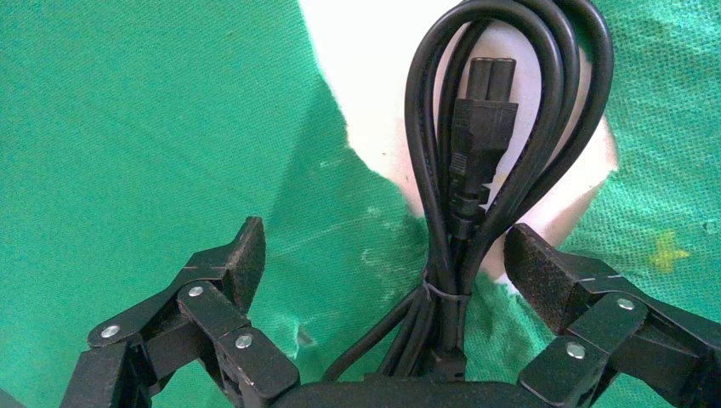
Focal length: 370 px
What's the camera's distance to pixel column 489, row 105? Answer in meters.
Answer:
0.113 meters or so.
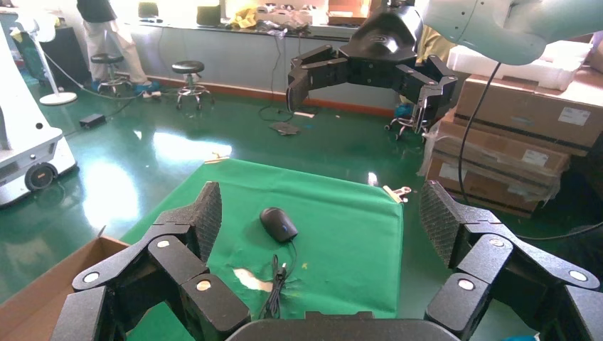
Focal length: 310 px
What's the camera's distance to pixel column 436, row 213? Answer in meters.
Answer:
0.136 meters or so.
